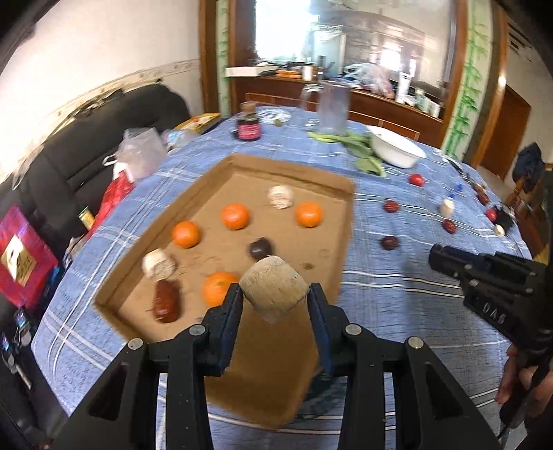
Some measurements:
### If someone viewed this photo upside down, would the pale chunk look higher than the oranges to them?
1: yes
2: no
1

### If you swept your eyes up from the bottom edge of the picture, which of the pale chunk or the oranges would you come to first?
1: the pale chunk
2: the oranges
1

